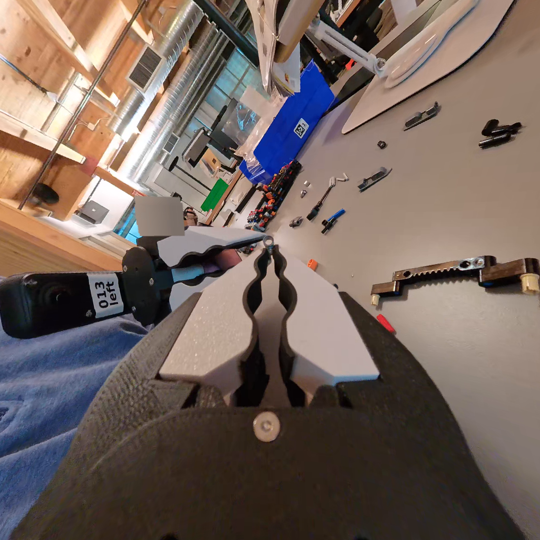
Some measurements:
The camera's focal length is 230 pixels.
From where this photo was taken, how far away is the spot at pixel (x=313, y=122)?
~620 mm
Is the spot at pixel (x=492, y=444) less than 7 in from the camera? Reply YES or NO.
YES
